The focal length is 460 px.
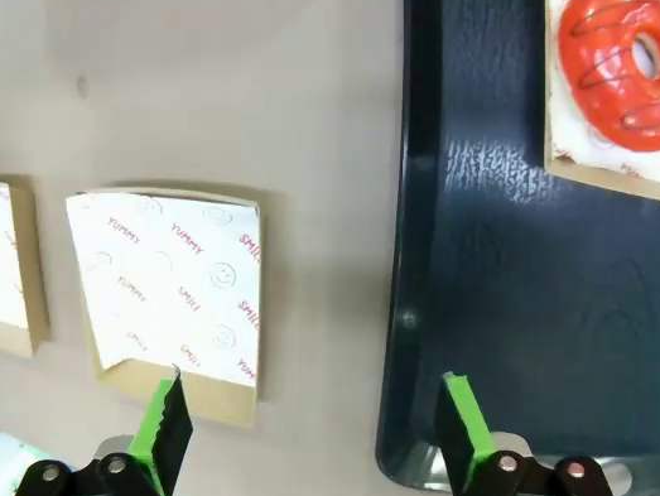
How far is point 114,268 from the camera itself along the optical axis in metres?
0.284

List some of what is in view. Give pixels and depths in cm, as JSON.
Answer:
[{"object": "glossy red donut", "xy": [641, 61], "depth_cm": 17.5}]

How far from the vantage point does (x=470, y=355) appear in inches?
10.06

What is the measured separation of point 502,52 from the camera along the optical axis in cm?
21.6

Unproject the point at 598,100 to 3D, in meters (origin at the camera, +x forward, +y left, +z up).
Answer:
(0.177, -0.123, 0.068)

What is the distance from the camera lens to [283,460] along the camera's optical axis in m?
0.308

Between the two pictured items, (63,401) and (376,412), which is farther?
(63,401)

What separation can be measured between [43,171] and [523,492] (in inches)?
14.02

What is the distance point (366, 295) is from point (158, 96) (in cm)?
17.9

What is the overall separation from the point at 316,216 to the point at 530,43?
0.155 m

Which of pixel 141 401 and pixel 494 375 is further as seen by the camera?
pixel 141 401

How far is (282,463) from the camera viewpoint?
30.9 centimetres

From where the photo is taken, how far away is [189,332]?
0.299 metres

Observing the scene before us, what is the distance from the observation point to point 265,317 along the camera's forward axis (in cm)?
28.5

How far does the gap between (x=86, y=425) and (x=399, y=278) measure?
0.316m

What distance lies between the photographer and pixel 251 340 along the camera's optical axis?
28.9 centimetres

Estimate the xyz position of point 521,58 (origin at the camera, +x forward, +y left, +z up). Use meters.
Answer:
(0.214, -0.102, 0.100)
